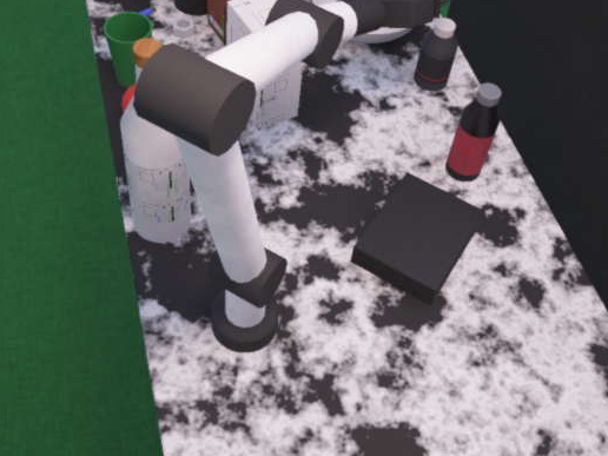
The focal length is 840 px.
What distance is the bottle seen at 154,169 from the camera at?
It's about 97.1 cm away.
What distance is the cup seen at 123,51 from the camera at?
It's about 118.0 cm away.
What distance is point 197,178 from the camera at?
It's about 68.5 cm away.
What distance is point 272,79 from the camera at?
It's about 72.9 cm away.
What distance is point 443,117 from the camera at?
It's about 126.6 cm away.
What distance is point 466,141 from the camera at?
It's about 113.2 cm away.
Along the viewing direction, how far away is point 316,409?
Around 97.4 cm.
